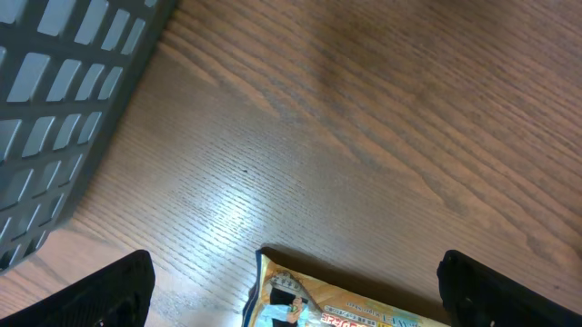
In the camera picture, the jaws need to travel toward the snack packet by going down.
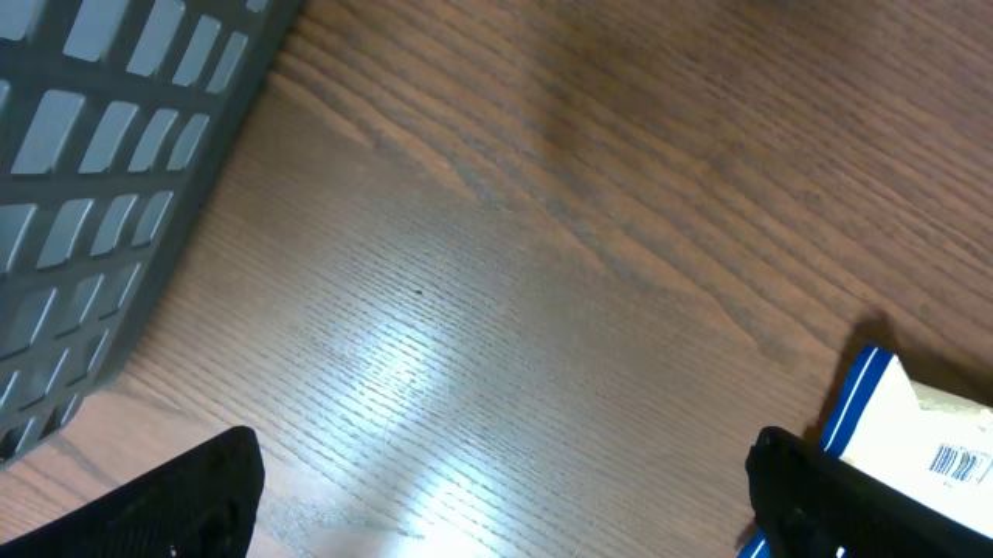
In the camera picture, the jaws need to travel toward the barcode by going down.
